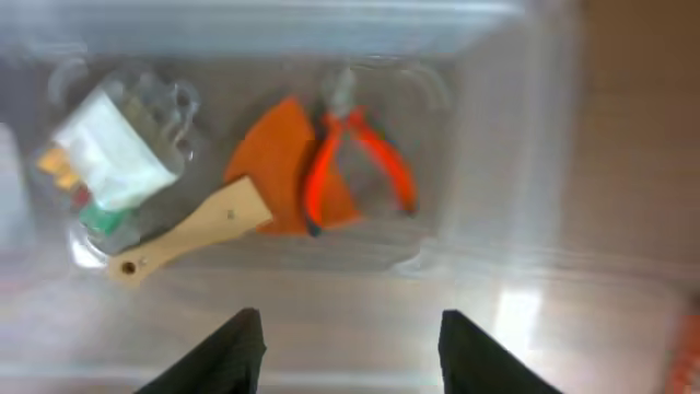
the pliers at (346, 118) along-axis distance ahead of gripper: 0.175 metres
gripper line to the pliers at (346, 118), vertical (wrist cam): 0.017 metres up
